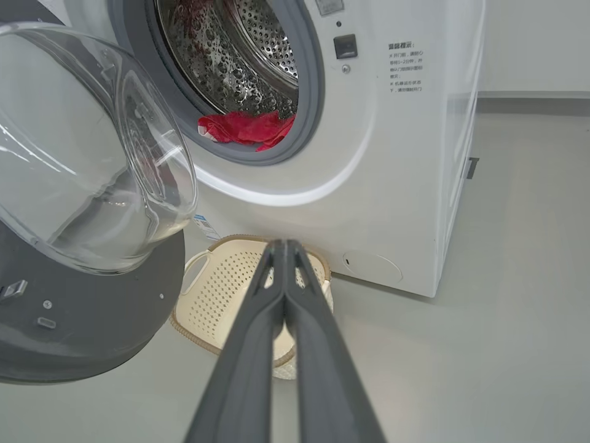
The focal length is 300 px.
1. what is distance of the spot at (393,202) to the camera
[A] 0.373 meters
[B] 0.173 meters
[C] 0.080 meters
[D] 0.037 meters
[A] 0.373 meters
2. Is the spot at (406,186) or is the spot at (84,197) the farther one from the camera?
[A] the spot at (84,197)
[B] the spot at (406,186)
[B] the spot at (406,186)
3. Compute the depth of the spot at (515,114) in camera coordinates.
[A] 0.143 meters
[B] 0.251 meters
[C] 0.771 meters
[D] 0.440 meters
[C] 0.771 meters
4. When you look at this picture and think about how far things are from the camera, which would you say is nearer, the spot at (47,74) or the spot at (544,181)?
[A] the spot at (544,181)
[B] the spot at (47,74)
[B] the spot at (47,74)
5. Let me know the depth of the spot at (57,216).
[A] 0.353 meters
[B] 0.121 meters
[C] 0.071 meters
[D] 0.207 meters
[D] 0.207 meters
